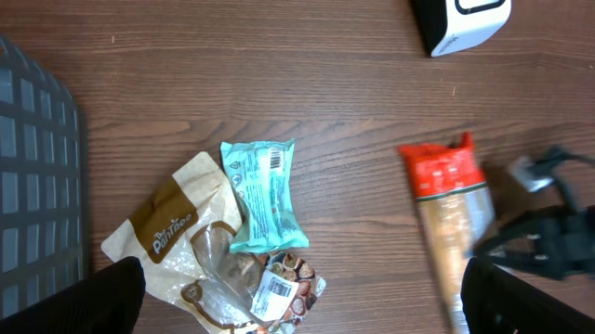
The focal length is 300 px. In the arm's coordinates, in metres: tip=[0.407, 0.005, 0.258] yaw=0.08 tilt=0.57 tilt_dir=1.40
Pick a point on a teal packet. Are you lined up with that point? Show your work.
Teal packet: at (257, 161)
Spot straight below the gripper: (263, 220)
Gap right in the picture ≈ -0.008 m
Gap up in the picture ≈ 0.064 m
Picture right, in the arm's axes = (cos(yaw), sin(yaw)) = (cos(0.08), sin(0.08)) = (0.997, 0.080)
Picture up, in the arm's axes = (-sin(yaw), cos(yaw)) = (-0.080, 0.997)
Move = gap right × picture right + gap up × picture up = -0.008 × (0.997, 0.080) + 0.064 × (-0.080, 0.997) = (-0.013, 0.063) m
New position = tip + move = (0.407, 0.005) + (-0.013, 0.063) = (0.394, 0.068) m
Distance to move = √((-0.013)² + 0.063²) = 0.064 m
Lined up (within 0.02 m)? 0.064 ≥ 0.02, so no
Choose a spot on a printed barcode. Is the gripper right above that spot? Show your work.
Printed barcode: at (280, 289)
Spot straight below the gripper: (263, 220)
Gap right in the picture ≈ 0.017 m
Gap up in the picture ≈ -0.070 m
Picture right, in the arm's axes = (cos(yaw), sin(yaw)) = (cos(0.08), sin(0.08)) = (0.997, 0.080)
Picture up, in the arm's axes = (-sin(yaw), cos(yaw)) = (-0.080, 0.997)
Move = gap right × picture right + gap up × picture up = 0.017 × (0.997, 0.080) + (-0.070) × (-0.080, 0.997) = (0.023, -0.068) m
New position = tip + move = (0.407, 0.005) + (0.023, -0.068) = (0.430, -0.063) m
Distance to move = √(0.023² + (-0.068)²) = 0.072 m
Lined up (within 0.02 m)? 0.072 ≥ 0.02, so no
